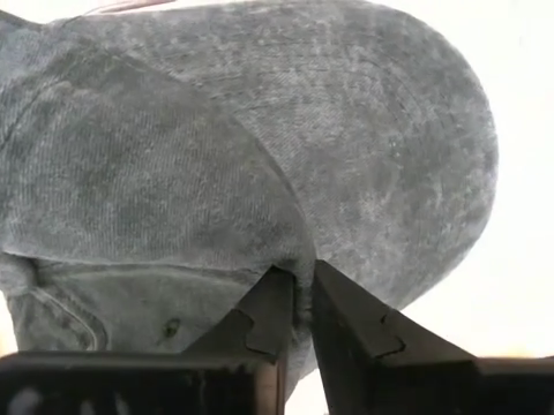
**Question:** Is pixel (500, 57) nearer than 20 inches to the camera or not? True or false?
**Answer:** True.

**Question:** Is pixel (545, 301) nearer than 10 inches to the camera or not? True or false?
**Answer:** False.

**Question:** Is pixel (238, 218) nearer than 3 inches to the camera or not? True or false?
**Answer:** False.

**Question:** Is pixel (147, 243) nearer than 2 inches to the camera or not? True or false?
**Answer:** False.

**Question:** Is pixel (436, 296) nearer than 5 inches to the camera or not? True or false?
**Answer:** False.

**Question:** Is pixel (503, 274) nearer than 30 inches to the camera or not? True or false?
**Answer:** True.

**Question:** From the camera, how far is pixel (14, 360)?
**Answer:** 1.2 inches.

